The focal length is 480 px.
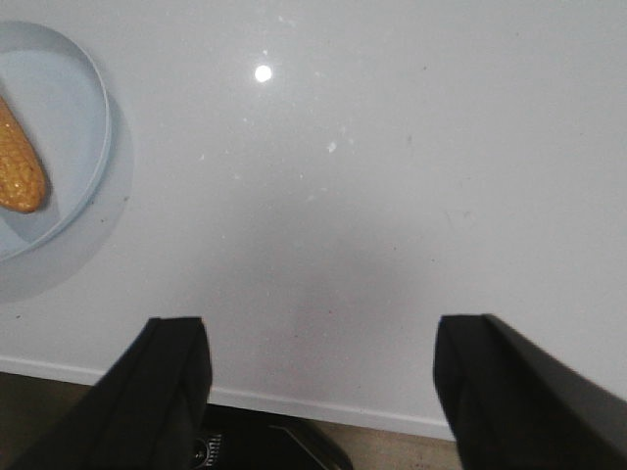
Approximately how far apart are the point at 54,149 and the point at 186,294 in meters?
0.148

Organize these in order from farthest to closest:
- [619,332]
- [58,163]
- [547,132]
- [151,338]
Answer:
[58,163] → [547,132] → [619,332] → [151,338]

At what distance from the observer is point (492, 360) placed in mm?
91

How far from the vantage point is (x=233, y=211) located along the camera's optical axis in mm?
329

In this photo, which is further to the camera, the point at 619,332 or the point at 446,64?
the point at 446,64

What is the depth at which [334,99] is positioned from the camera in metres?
0.342

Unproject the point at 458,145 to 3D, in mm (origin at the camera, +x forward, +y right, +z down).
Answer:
(325, 99, -53)

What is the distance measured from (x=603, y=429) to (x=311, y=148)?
0.922 feet

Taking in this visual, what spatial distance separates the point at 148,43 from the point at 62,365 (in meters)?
0.237

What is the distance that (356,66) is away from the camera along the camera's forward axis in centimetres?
34.6

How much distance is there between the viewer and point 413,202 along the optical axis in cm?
31.9

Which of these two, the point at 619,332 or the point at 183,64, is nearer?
the point at 619,332

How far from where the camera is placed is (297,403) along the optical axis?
297 millimetres

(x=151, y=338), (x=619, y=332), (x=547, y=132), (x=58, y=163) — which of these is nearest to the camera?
(x=151, y=338)

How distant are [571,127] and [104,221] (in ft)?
1.053

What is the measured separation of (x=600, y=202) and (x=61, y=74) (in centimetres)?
38.8

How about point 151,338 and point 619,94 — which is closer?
point 151,338

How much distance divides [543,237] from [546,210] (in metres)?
0.018

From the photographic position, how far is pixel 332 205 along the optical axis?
1.062 ft

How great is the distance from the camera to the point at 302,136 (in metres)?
0.337

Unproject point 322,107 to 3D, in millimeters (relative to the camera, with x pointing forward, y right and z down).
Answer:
(341, 9, -82)

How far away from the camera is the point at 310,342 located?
0.305 metres

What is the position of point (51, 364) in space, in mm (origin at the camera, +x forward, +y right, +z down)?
(316, -168, 92)
